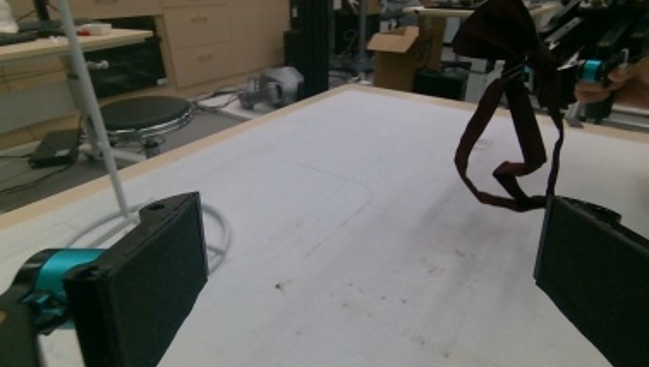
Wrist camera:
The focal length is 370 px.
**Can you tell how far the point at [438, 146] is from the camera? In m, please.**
0.490 meters, roughly.

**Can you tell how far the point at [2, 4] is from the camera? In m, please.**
1.410 meters, roughly.

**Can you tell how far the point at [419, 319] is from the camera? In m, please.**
0.241 meters, roughly.

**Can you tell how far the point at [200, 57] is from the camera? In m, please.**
2.946 meters, roughly.

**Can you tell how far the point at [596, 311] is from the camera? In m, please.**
0.074 meters, roughly.

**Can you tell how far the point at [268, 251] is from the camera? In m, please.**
0.305 meters, roughly.

